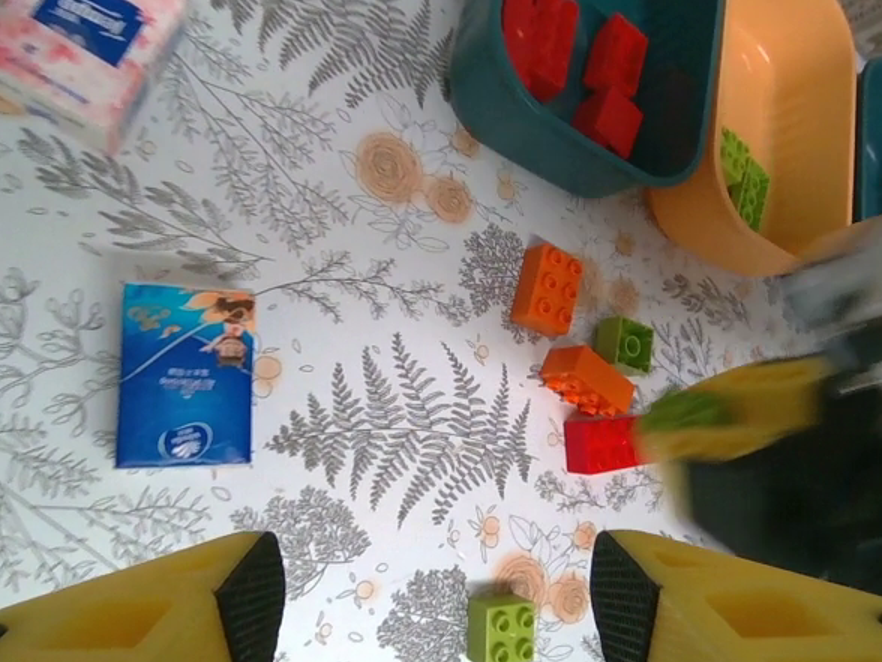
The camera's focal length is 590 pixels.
**Question:** which way should the red lego @ 597,440 move sideways to be horizontally centered in the image? one word please.
**Answer:** left

**Question:** As seen in the frame, should the green cube @ 501,626 be carried up or down to reach the red lego @ 597,440?
**Answer:** up

**Question:** Based on the image, should the gripper go left or right to approach the green cube @ 501,626?
**Answer:** right

